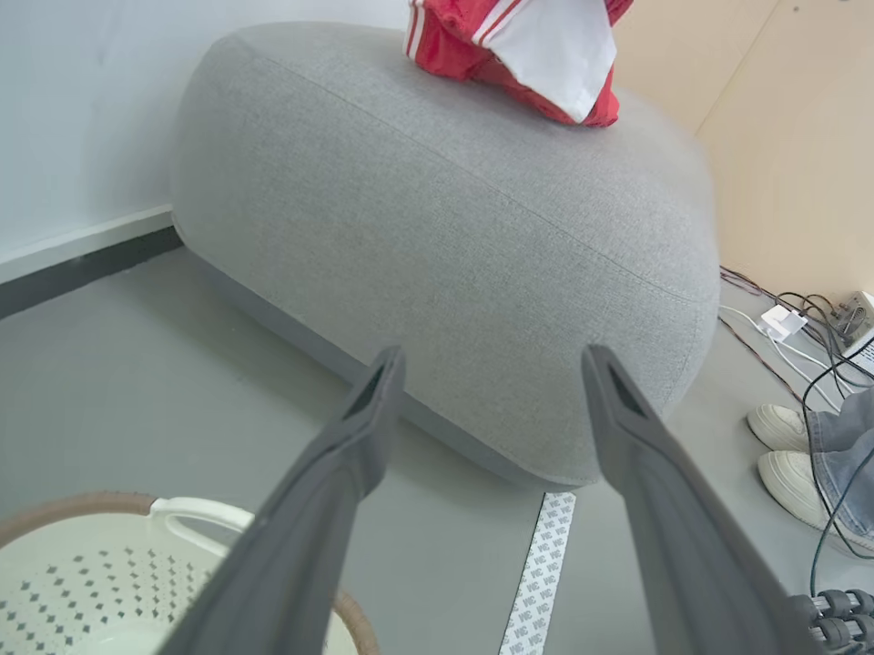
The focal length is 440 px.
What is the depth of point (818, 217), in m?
1.298
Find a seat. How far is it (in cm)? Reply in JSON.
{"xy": [452, 228], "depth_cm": 36.9}
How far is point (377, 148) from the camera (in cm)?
37.4
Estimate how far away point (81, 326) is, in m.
0.455
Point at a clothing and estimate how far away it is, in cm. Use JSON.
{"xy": [533, 64], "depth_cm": 40.2}
